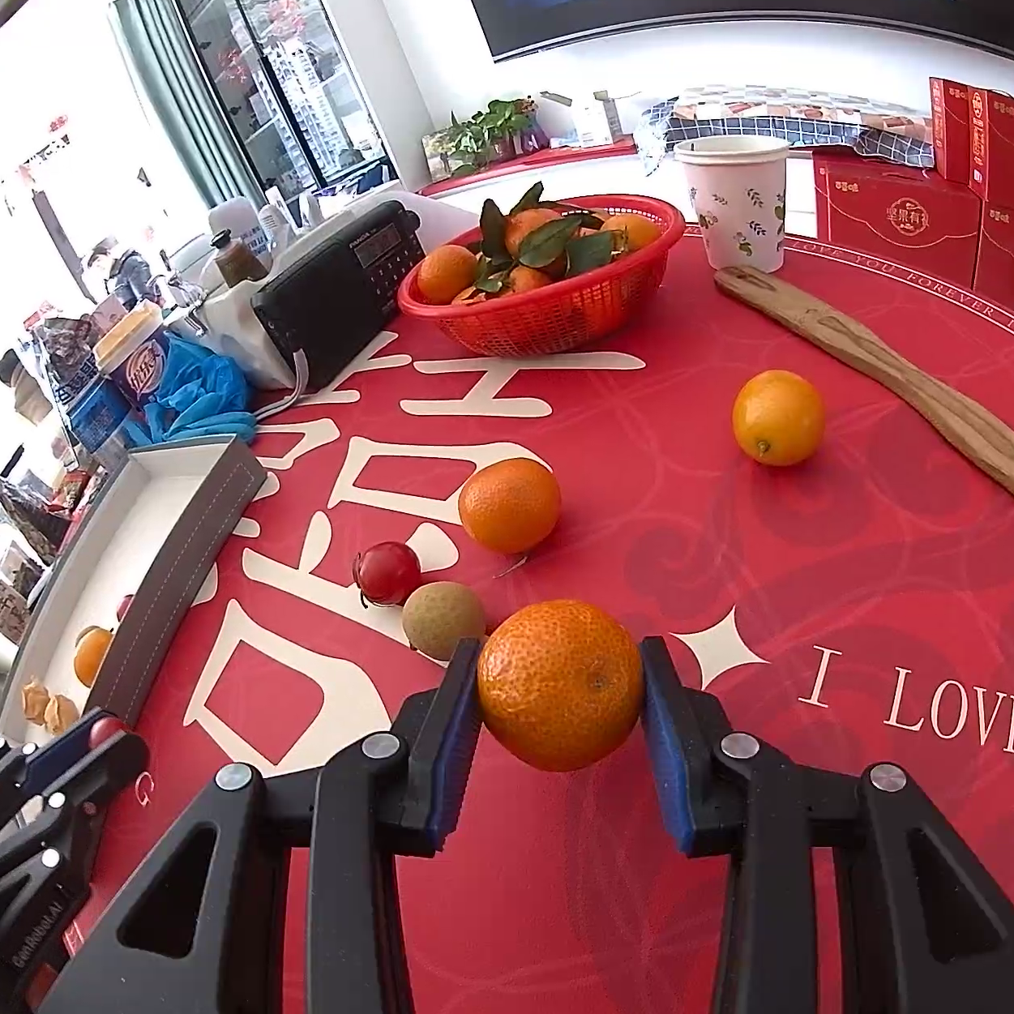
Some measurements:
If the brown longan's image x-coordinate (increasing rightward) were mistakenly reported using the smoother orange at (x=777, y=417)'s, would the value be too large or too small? too large
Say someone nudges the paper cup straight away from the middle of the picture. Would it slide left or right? right
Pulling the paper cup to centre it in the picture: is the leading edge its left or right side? left
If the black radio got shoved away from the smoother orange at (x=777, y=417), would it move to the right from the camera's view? no
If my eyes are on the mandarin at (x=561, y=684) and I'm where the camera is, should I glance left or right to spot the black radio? left
